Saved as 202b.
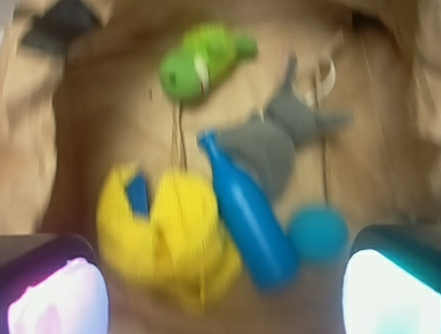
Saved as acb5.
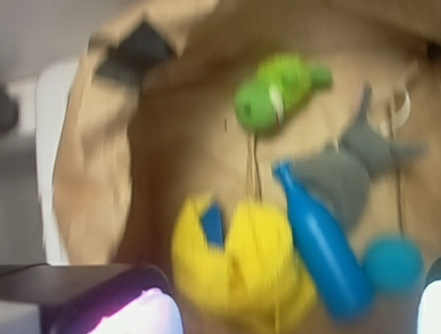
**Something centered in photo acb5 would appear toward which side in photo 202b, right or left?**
Left

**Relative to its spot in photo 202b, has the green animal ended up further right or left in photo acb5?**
Right

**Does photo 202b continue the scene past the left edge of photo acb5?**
No

